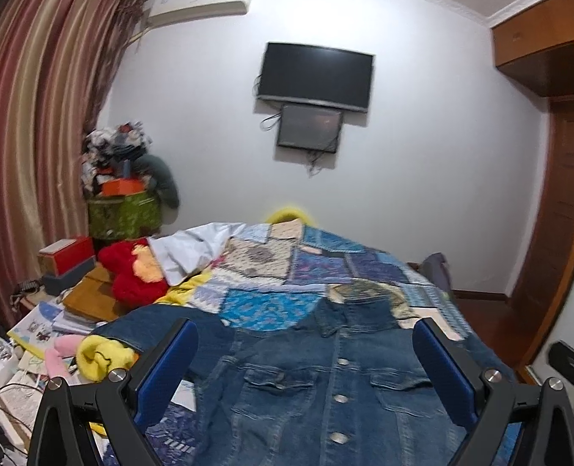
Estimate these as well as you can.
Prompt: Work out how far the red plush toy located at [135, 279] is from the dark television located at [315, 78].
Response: Approximately 1.55m.

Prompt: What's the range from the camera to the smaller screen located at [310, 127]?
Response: About 1.59m from the camera.

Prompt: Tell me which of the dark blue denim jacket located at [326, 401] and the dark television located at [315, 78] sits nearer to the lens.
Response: the dark blue denim jacket

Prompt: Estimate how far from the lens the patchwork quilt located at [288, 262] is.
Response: Maybe 0.91m.

